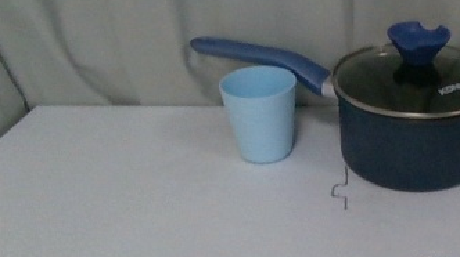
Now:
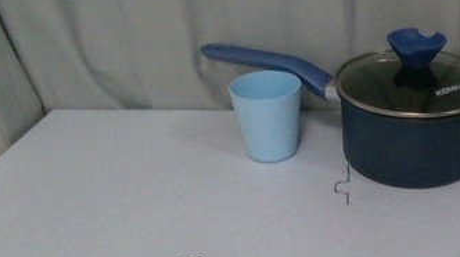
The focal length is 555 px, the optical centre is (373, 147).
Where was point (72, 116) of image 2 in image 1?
[56, 114]
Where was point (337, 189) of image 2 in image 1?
[334, 193]
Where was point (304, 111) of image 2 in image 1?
[299, 107]
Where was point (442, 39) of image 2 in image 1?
[446, 33]
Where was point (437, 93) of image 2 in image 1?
[440, 91]
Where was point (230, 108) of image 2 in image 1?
[221, 105]
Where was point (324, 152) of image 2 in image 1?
[321, 152]
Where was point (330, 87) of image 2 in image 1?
[327, 84]
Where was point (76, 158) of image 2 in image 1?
[60, 159]
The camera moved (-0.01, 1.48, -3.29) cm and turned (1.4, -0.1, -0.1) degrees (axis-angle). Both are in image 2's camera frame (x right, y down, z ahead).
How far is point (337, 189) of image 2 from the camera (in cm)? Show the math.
In image 1: (334, 193)
Lens distortion: small
Without the rotation = (334, 193) rotated by (-1.4, 0.1, 0.1) degrees = (335, 207)
Parallax in y = 207 − 189 = 18 px
Pixels from centre = 207 − 147 = 60 px
Depth = (focal length × move down − pixels from centre × move ahead) ÷ parallax = (555 × 1.48 − 60 × (-3.29)) ÷ 18 = (821.4 − (-197.4)) ÷ 18 = 1018.8 ÷ 18 = 56.6 cm
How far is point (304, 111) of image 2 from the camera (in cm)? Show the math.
In image 1: (299, 107)
Lens distortion: small
Without the rotation = (299, 107) rotated by (-1.4, 0.1, 0.1) degrees = (300, 120)
Parallax in y = 120 − 111 = 9 px, too small to triangulate
Estimated depth ≈ 72.2 cm
